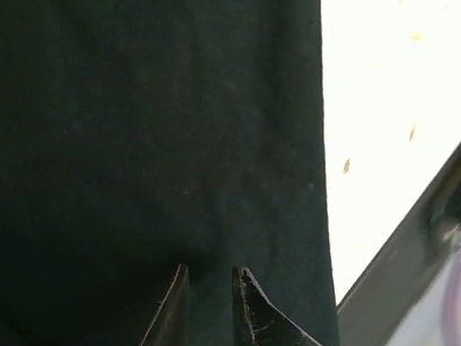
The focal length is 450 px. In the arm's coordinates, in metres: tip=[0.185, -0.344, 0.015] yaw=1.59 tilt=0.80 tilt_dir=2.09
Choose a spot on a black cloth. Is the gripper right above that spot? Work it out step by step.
Black cloth: pixel (92, 115)
Where the gripper would land: (198, 265)
Gap right in the image ~ -0.029 m
Gap up in the image ~ 0.058 m
Image right, in the arm's axes = (cos(yaw), sin(yaw)) = (cos(1.59), sin(1.59)) = (-0.019, 1.000)
Image up, in the arm's axes = (-sin(yaw), cos(yaw)) = (-1.000, -0.019)
Move = gap right * image right + gap up * image up = -0.029 * (-0.019, 1.000) + 0.058 * (-1.000, -0.019) = (-0.057, -0.030) m
New position = tip + move = (0.185, -0.344) + (-0.057, -0.030) = (0.128, -0.374) m
Length of the move = sqrt((-0.057)**2 + (-0.030)**2) = 0.064 m
Lined up (within 0.02 m)? 0.064 >= 0.02, so no
